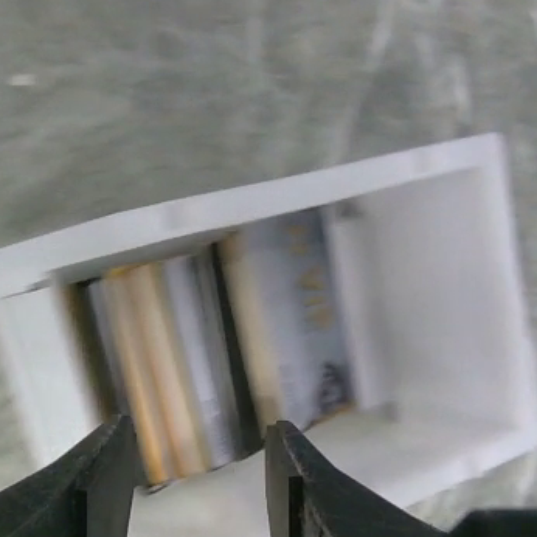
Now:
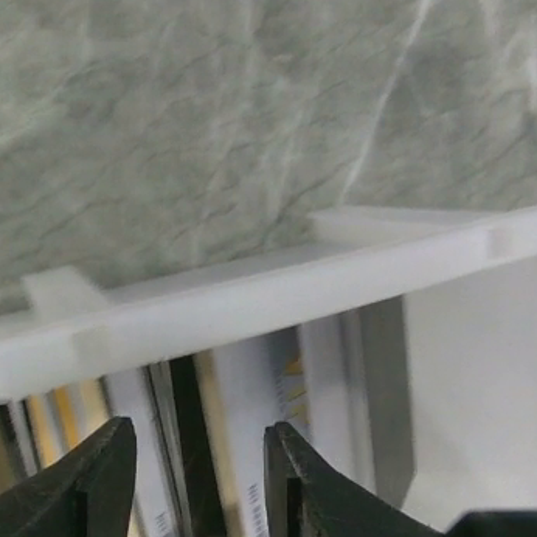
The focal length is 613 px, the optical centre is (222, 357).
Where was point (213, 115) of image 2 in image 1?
[233, 113]
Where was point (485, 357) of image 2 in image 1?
[430, 268]
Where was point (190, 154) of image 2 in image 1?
[217, 138]
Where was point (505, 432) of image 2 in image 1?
[449, 324]
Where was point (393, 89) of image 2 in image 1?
[359, 101]
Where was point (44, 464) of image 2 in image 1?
[114, 342]
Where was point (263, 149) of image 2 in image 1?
[267, 138]
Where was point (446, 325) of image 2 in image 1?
[402, 249]
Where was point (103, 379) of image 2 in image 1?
[159, 278]
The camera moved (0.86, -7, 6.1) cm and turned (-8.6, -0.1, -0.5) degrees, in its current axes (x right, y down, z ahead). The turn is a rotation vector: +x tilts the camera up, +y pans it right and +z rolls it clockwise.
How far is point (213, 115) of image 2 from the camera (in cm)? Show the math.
Match in image 1: (233, 113)
Lens distortion: small
With the camera's turn undone = (233, 113) rotated by (8.6, 0.1, 0.5) degrees = (238, -1)
Disparity in y = -1 - 115 = -116 px
Pixels from centre = -1 - 357 = -358 px
Depth = (focal length × move down - pixels from centre × move ahead) / disparity = (613 × (-7) - (-358) × 6.1) / (-116) = (-4291 - (-2183.8)) / (-116) = -2107.2 / (-116) = 18.2 cm
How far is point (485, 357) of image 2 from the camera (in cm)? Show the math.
Match in image 1: (430, 268)
Lens distortion: small
With the camera's turn undone = (430, 268) rotated by (8.6, 0.1, 0.5) degrees = (439, 173)
Disparity in y = 173 - 357 = -184 px
Pixels from centre = 173 - 357 = -184 px
Depth = (focal length × move down - pixels from centre × move ahead) / disparity = (613 × (-7) - (-184) × 6.1) / (-184) = (-4291 - (-1122.4)) / (-184) = -3168.6 / (-184) = 17.2 cm
